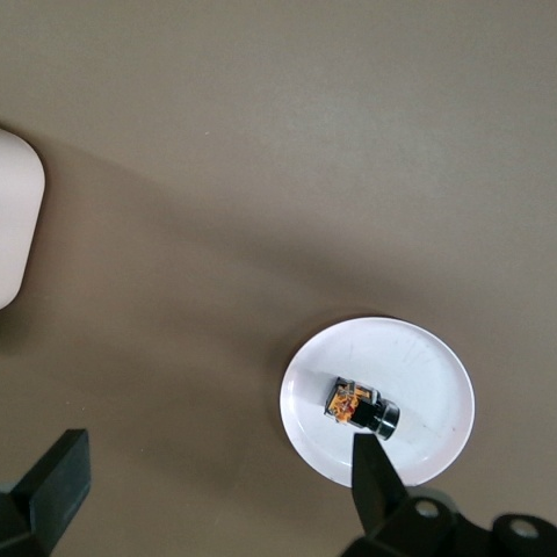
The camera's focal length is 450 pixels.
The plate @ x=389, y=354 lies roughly 31 centimetres from the fingertips.
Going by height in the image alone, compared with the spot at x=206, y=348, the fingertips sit lower.
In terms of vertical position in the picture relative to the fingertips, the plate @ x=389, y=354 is further up.
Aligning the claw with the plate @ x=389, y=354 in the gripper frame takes 15 centimetres right and 5 centimetres down.
